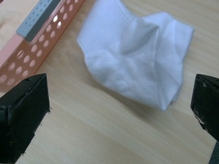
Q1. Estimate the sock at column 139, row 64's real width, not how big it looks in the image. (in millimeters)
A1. roughly 133 millimeters

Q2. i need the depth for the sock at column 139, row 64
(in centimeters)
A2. It's about 17.3 centimeters away.

